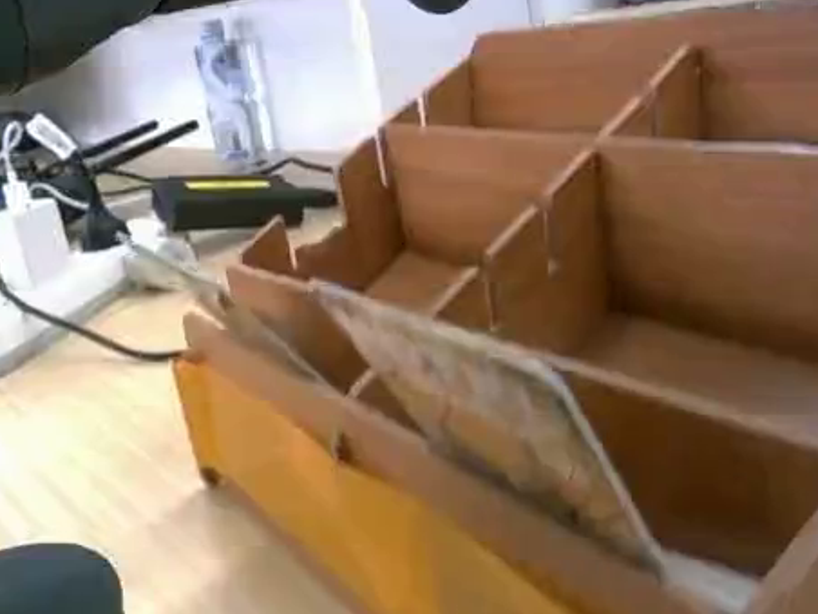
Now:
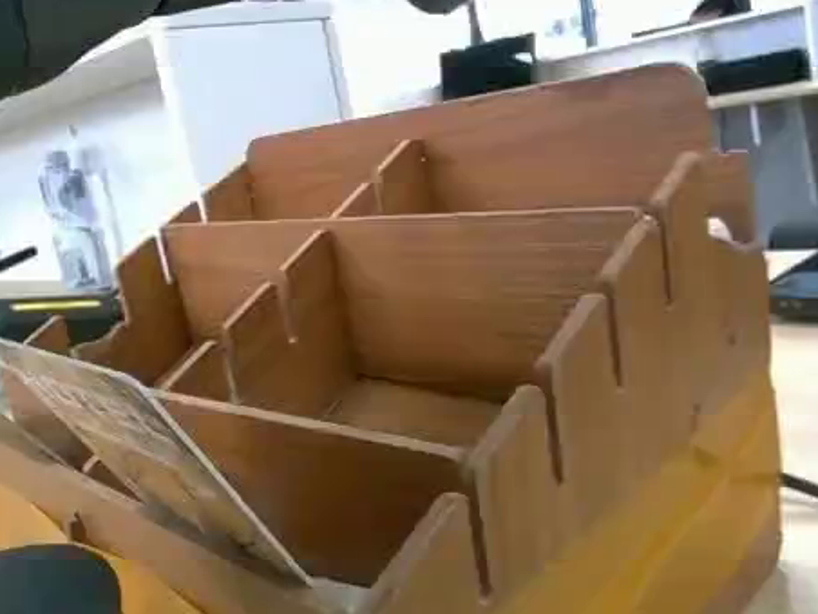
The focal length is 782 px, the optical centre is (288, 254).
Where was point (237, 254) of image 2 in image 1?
[477, 166]
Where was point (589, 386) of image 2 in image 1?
out of view
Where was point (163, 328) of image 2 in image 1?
[378, 232]
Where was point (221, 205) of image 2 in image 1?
[442, 105]
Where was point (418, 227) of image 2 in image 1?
[724, 160]
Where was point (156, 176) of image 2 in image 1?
[311, 48]
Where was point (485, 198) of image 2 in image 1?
[786, 122]
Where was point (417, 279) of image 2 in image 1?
[709, 216]
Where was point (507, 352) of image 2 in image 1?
out of view
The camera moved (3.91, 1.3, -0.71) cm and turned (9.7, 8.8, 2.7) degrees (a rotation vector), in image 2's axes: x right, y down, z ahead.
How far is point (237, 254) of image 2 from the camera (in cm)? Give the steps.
Match in image 1: (477, 166)
Lens distortion: small
Without the rotation = (477, 166) rotated by (-9.7, -8.8, -2.7) degrees = (351, 294)
Parallax in x = 351 − 237 = 114 px
Pixels from centre = 351 − 288 = 63 px
Depth = (focal length × move right − pixels from centre × move ahead) / parallax = (782 × 3.91 − 63 × (-0.71)) / 114 = (3057.62 − (-44.73)) / 114 = 3102.35 / 114 = 27.2 cm
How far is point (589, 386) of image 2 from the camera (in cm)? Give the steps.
Match in image 1: out of view, so can't triangulate
Estimated depth ≈ 14.1 cm
